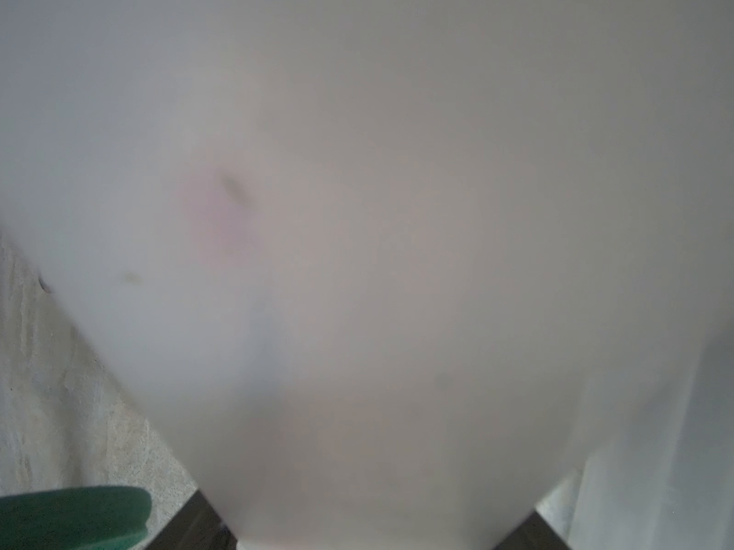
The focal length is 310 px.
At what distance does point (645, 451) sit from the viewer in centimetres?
10.4

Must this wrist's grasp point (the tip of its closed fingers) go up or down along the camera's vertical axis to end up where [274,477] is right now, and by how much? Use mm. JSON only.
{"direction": "up", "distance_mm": 22}

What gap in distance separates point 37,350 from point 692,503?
0.452 m

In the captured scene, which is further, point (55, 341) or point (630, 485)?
point (55, 341)

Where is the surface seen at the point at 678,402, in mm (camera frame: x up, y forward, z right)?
(-38, 101, 100)

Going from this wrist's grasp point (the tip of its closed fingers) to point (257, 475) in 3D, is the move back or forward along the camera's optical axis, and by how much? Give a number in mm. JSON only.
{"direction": "back", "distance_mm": 43}

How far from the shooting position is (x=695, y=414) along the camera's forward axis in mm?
99

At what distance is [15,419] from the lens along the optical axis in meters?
0.299

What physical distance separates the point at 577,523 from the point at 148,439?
0.845ft

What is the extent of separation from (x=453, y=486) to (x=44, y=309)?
0.378 metres

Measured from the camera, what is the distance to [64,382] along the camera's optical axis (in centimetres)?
25.9

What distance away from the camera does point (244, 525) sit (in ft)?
0.200

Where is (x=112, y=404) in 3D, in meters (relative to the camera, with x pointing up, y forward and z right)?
(-0.095, 0.231, -0.200)

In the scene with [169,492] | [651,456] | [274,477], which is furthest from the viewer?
[169,492]

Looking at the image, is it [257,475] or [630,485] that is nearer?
[257,475]

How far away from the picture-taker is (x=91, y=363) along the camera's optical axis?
0.242 m

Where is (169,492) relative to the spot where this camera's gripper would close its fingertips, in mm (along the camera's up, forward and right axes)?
(-86, 110, -134)

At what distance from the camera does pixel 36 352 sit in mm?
279

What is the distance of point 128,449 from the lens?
224mm

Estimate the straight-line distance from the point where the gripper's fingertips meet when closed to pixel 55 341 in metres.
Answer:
0.327

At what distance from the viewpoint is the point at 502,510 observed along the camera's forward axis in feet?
0.207

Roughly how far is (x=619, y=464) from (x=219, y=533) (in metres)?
0.127

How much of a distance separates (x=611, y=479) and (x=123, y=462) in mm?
306

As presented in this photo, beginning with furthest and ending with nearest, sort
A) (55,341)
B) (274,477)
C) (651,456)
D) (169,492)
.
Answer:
1. (55,341)
2. (169,492)
3. (651,456)
4. (274,477)

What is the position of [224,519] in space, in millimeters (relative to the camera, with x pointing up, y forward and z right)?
(-50, 65, -31)

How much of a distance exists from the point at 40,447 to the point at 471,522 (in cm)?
41.3
